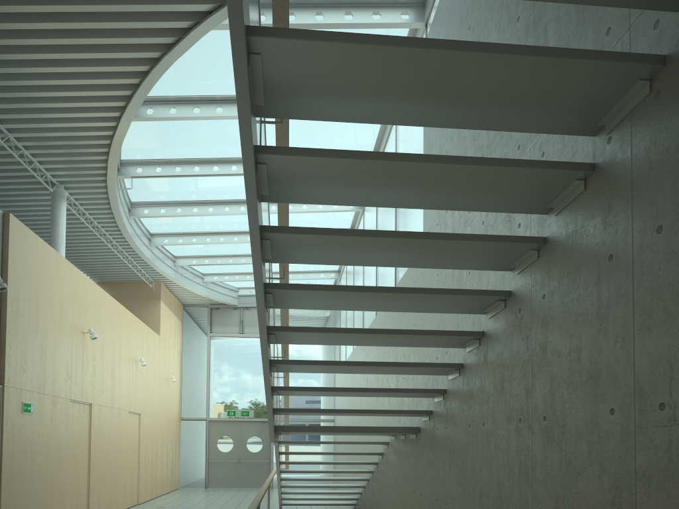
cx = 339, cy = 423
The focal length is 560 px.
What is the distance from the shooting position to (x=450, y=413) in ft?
15.7

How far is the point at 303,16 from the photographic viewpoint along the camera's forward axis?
583 cm

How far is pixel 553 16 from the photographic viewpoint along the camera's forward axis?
2.95m

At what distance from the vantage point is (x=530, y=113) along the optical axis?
2.36 m

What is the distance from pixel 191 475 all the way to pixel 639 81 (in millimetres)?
16397

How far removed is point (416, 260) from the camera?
10.8 ft

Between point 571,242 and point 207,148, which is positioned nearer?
point 571,242

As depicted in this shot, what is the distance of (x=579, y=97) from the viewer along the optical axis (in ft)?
7.38

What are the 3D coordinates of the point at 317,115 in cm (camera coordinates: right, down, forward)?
(-9, -130, 239)

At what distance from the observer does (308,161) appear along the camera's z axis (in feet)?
8.07

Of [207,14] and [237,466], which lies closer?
[207,14]

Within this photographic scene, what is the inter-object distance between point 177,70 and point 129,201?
164 inches

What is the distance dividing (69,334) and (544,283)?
759cm

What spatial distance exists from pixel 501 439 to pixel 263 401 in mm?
14337

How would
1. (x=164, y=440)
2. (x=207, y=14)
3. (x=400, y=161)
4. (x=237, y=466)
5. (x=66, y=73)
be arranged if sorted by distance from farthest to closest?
(x=237, y=466)
(x=164, y=440)
(x=66, y=73)
(x=207, y=14)
(x=400, y=161)

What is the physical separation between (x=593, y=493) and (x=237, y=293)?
16.2 m

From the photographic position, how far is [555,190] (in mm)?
2723

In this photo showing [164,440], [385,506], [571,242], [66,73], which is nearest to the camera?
[571,242]

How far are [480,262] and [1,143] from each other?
6.58 metres

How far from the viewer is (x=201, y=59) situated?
658cm

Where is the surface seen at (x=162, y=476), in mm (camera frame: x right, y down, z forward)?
(-4657, 1413, 14790)

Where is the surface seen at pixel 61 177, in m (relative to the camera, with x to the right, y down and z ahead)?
(-4.11, -3.62, 8.33)
